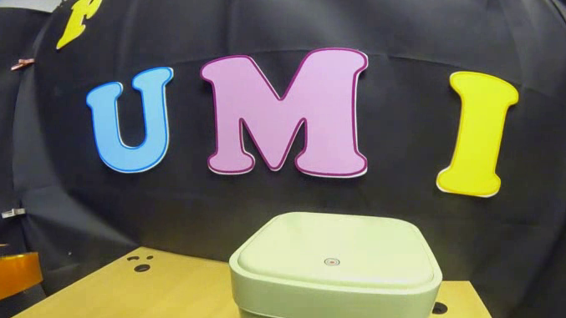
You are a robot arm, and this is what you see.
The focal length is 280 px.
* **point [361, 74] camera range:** 503 millimeters
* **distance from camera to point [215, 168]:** 626 millimeters
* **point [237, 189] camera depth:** 633 millimeters
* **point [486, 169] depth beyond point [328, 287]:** 286 millimeters
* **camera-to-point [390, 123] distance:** 510 millimeters
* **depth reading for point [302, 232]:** 298 millimeters
